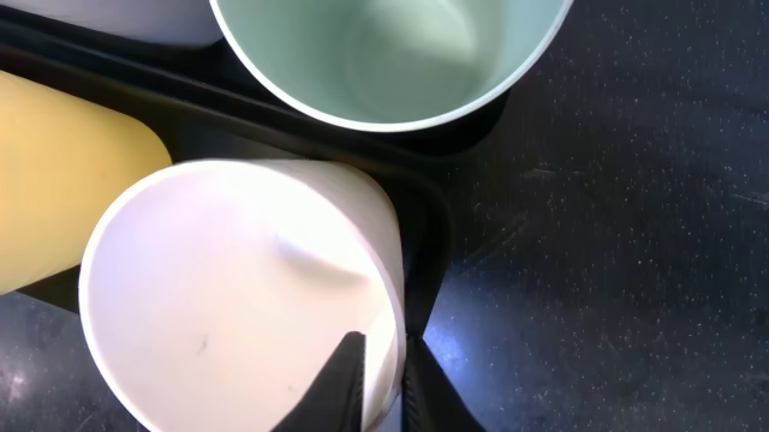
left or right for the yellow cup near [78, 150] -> Compared with the jaws, the yellow cup is off to the left.
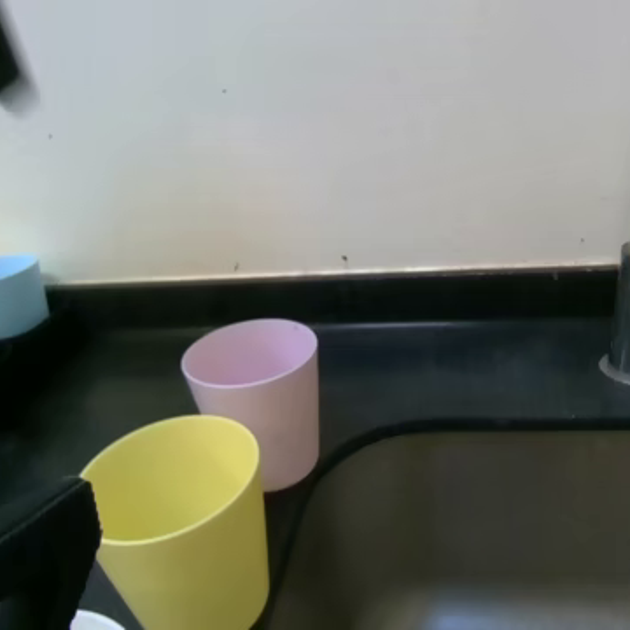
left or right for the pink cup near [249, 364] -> Compared with the jaws, the pink cup near [249, 364] is off to the left.
